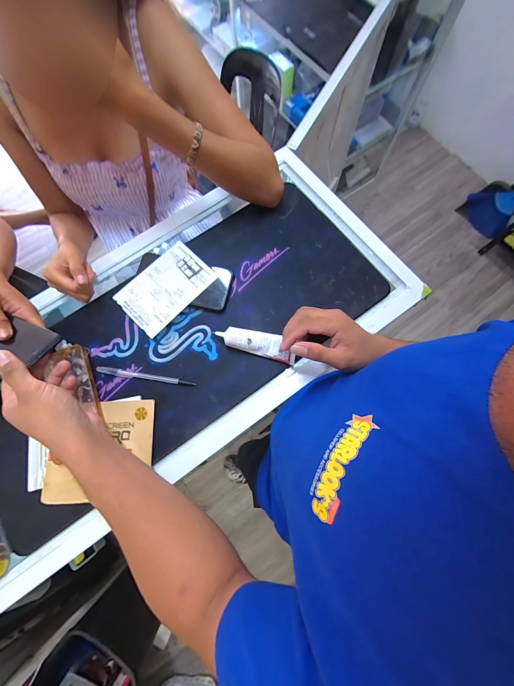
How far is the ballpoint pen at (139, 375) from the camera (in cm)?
39.8
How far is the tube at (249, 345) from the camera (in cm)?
39.2
